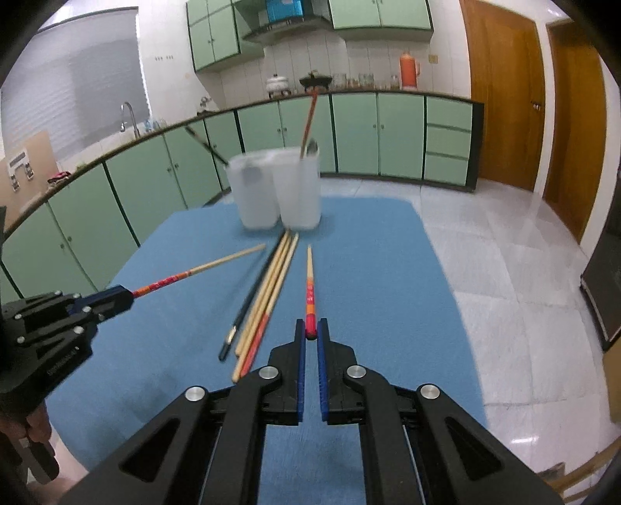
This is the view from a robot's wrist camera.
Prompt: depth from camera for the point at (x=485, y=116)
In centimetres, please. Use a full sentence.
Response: The distance from the camera to the point at (x=485, y=116) is 145.1cm.

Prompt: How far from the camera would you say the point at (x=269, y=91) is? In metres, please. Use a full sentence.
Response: In camera coordinates, the point at (x=269, y=91) has a depth of 1.792m.

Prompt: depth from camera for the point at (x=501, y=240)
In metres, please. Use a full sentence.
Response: In camera coordinates, the point at (x=501, y=240) has a depth of 1.083m.

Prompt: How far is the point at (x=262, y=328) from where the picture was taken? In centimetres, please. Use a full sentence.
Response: In this image, the depth of the point at (x=262, y=328) is roughly 23.8cm.

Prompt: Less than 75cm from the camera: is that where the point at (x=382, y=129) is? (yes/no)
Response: No.

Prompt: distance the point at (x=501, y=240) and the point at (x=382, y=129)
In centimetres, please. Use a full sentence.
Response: The vector from the point at (x=501, y=240) to the point at (x=382, y=129) has a length of 116.2cm.

